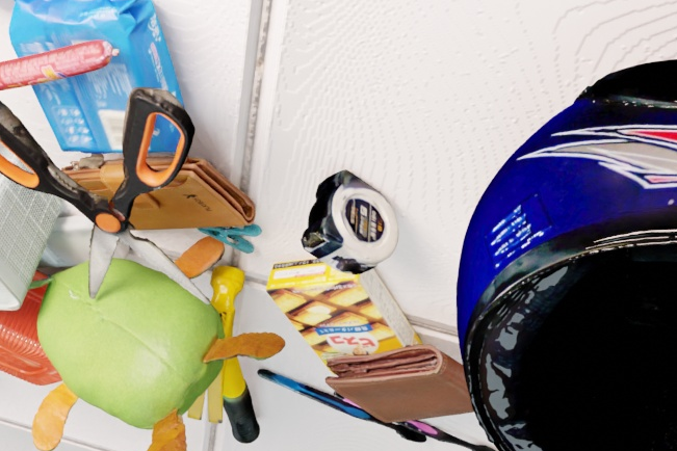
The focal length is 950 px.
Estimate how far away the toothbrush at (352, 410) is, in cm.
97.8
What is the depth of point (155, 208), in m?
0.730
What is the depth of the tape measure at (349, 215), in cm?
69.8
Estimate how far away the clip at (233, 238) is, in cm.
79.0
